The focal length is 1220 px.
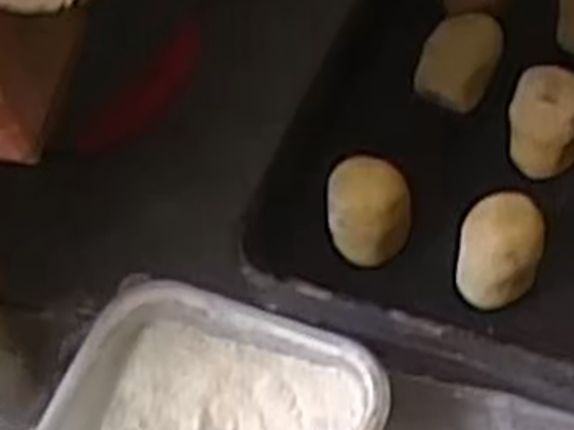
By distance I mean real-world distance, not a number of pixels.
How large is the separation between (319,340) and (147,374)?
0.10 metres

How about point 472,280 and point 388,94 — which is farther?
point 388,94

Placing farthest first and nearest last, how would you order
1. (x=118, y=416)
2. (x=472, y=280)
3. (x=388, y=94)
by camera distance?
(x=388, y=94) > (x=118, y=416) > (x=472, y=280)

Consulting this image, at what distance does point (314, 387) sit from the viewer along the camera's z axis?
638mm

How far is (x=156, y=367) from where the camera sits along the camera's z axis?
0.67 m

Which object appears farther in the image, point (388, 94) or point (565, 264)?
point (388, 94)

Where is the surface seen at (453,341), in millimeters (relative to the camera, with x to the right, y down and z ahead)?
(80, 62, 589)

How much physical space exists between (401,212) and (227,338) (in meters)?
0.12

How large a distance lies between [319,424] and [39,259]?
0.21 metres

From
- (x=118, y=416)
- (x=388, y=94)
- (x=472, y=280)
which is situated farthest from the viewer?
(x=388, y=94)

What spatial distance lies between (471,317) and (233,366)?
13.0cm

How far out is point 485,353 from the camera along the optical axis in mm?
585

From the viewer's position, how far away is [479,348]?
0.59 m

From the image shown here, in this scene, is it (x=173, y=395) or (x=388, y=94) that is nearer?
(x=173, y=395)

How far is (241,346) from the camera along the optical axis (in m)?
0.66

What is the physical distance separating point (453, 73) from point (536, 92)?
64 millimetres

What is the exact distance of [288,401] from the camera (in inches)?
25.40

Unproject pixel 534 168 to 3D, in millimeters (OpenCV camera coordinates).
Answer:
(134, -25, 653)

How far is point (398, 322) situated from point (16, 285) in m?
0.26

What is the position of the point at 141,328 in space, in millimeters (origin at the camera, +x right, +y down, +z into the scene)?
(-78, 61, 679)

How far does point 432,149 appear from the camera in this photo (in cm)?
80.6

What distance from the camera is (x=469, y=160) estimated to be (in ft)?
2.66

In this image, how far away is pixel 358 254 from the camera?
637 mm
